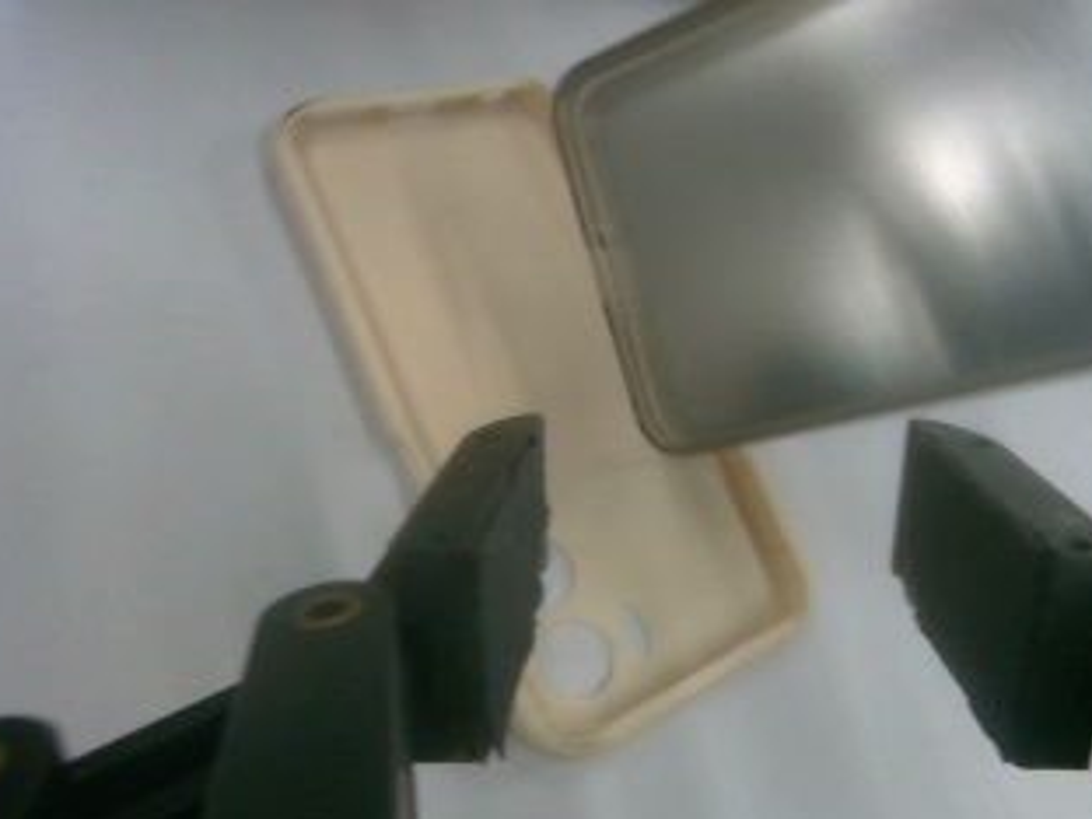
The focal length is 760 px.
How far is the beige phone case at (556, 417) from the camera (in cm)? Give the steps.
Physical span: about 17.2 cm
Edge pixels: (412, 92), (682, 700)
Apparent span = sqrt((682 - 412)^2 + (700 - 92)^2) = 665 px
Distance from the camera = focal length * physical span / apparent span = 760 * 17.2 / 665 = 19.7 cm
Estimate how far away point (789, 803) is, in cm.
17.9
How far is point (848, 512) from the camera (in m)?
0.21
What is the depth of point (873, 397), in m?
0.14
